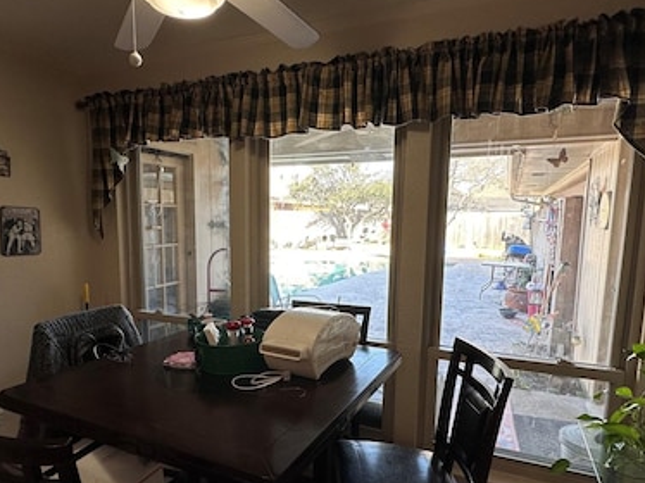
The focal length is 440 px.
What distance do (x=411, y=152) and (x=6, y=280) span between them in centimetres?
236

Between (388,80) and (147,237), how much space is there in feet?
6.26

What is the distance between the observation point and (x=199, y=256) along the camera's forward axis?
288 cm

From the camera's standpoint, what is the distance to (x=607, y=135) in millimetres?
1994

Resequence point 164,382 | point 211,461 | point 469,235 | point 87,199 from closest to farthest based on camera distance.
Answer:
point 211,461
point 164,382
point 469,235
point 87,199

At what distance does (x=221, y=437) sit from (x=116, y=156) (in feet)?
7.28

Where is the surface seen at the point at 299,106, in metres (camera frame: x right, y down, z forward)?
(-0.12, -0.66, 2.26)

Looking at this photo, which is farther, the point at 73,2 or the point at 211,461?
the point at 73,2

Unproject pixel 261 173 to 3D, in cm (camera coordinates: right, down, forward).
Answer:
(-36, -38, 257)

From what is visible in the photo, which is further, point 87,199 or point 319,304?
point 87,199

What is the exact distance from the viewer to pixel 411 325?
2.19m

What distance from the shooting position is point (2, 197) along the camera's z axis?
96.5 inches

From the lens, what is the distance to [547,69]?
184 centimetres

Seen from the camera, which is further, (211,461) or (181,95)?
(181,95)

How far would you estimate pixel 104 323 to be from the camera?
2.19m

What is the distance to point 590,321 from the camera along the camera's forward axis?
6.65 ft

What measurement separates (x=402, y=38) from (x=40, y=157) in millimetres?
2203

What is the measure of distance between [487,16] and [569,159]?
723 mm

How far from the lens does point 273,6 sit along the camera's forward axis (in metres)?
1.49

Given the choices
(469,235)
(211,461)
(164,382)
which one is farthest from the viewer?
(469,235)

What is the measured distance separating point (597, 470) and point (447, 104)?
1.46m

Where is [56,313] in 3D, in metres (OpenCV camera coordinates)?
(-1.73, 0.47, 2.75)

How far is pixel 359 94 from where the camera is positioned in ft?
6.97
